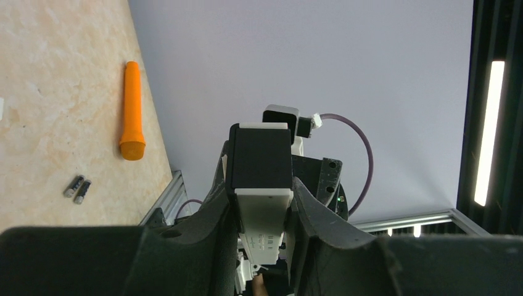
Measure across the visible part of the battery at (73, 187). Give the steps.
Physical size ≈ 4.0 cm
Edges: (66, 197), (82, 175)
Size in the image = √((82 − 66)² + (197 − 175)²) = 27 px
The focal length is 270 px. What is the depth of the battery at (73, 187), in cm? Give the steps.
Depth = focal length × physical size / size in the image = 270 × 4.0 / 27 = 40.0 cm
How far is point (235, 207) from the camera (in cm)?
10.0
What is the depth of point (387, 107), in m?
0.829
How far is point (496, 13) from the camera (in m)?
1.983
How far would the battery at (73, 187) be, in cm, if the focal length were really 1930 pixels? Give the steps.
Depth = focal length × physical size / size in the image = 1930 × 4.0 / 27 = 285.9 cm
